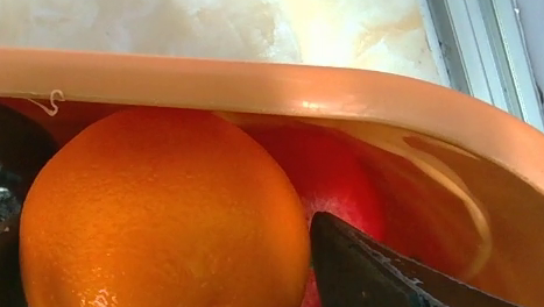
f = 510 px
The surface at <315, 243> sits 14.9 centimeters from the camera.
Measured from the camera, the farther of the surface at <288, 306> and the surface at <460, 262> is the surface at <460, 262>.
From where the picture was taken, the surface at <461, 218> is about 14.9 centimeters away.
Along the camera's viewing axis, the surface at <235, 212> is 11.2 centimeters out.
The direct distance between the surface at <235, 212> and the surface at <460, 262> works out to 8.7 centimeters.
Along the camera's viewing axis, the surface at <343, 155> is 18.2 centimeters out.
